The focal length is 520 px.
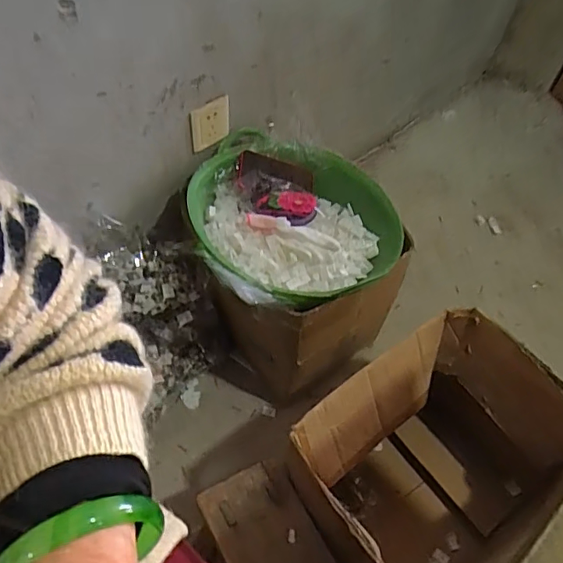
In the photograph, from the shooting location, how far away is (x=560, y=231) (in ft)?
4.628

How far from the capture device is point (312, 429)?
0.736 metres

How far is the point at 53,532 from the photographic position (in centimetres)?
21.2

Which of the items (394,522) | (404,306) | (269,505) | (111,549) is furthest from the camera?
(404,306)

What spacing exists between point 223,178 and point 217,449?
0.521m

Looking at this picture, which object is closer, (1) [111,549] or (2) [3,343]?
(1) [111,549]

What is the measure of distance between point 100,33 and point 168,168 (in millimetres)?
319

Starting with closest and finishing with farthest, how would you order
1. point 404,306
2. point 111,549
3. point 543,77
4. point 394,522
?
point 111,549 → point 394,522 → point 404,306 → point 543,77

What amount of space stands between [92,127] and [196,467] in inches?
24.84

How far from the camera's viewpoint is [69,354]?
0.885ft

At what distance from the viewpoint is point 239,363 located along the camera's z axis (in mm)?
1096

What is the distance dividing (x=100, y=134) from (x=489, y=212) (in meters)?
1.079

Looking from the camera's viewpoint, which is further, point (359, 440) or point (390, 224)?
point (390, 224)

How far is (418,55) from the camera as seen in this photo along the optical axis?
1588 mm

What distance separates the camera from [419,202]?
1523 mm

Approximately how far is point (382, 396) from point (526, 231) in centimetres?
83.9

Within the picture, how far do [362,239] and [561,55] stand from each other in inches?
49.45

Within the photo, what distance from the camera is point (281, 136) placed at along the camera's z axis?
110.3cm

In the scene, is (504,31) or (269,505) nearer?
(269,505)

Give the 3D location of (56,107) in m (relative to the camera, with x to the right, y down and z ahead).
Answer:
(-0.324, -0.251, 0.748)

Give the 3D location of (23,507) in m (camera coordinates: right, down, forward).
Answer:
(-0.108, 0.095, 0.218)

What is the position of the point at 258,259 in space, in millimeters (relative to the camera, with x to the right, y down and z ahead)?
(-39, -38, 887)

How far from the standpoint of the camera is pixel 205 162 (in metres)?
0.974
